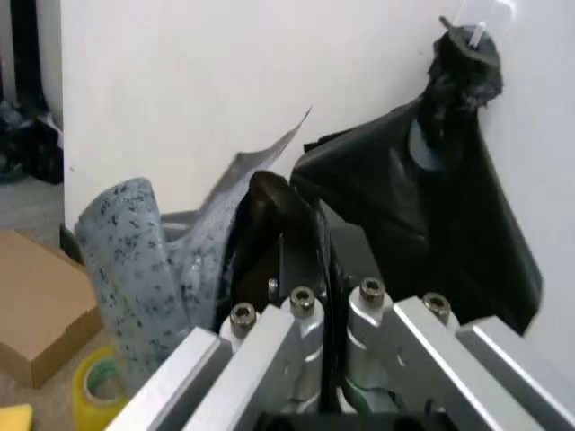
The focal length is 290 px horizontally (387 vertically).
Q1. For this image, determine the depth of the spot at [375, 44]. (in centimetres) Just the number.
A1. 36.5

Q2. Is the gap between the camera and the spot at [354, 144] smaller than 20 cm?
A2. No.

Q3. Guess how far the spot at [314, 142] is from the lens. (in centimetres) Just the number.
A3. 42.4

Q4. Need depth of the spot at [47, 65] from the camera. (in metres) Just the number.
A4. 0.951

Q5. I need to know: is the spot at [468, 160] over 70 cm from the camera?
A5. No.

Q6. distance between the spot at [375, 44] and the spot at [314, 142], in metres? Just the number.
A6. 0.123

